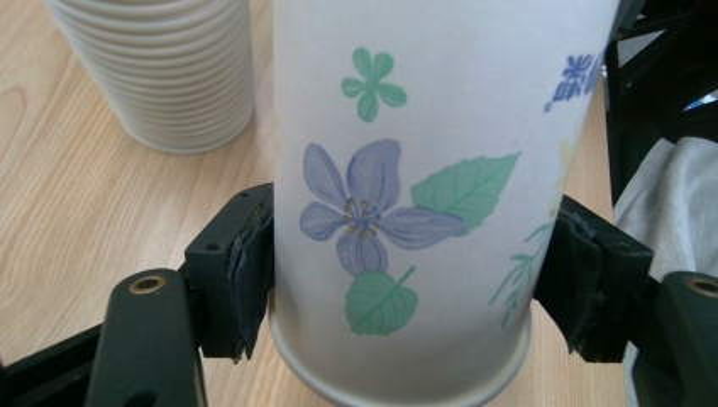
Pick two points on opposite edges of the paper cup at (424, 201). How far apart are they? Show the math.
Physical size ≈ 5.0 cm
Endpoints: (276, 200), (557, 203)
Size in pixels = sqrt((557 - 276)^2 + (203 - 200)^2) = 281 px
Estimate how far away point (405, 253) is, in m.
0.060
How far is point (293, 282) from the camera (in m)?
0.073
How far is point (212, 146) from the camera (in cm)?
19.4
